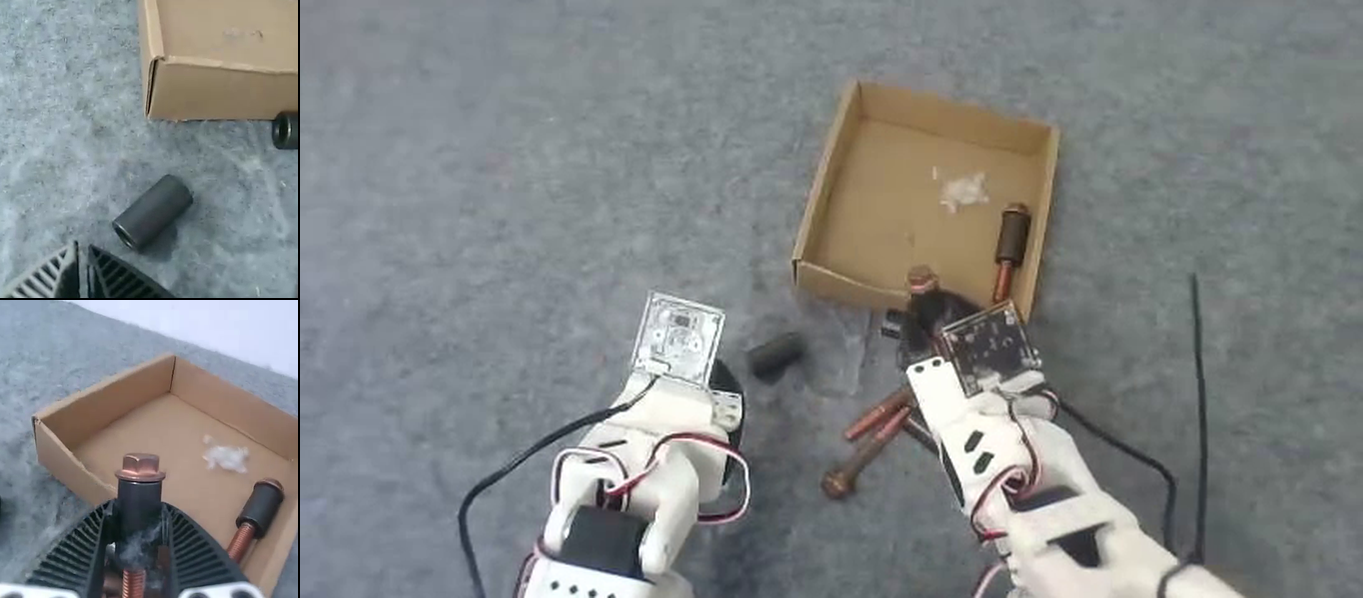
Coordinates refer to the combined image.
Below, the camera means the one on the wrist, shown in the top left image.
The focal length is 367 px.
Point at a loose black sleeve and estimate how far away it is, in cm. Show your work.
Position in the image: (152, 212)
Edge pixels: (139, 196), (166, 226)
Apparent size = √((166 - 139)² + (226 - 196)²) = 40 px
Real size ≈ 1.7 cm
Depth = focal length · real size / apparent size = 367 · 1.7 / 40 = 15.6 cm
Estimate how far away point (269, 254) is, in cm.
15.9
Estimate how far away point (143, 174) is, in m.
0.177
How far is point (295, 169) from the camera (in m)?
0.173
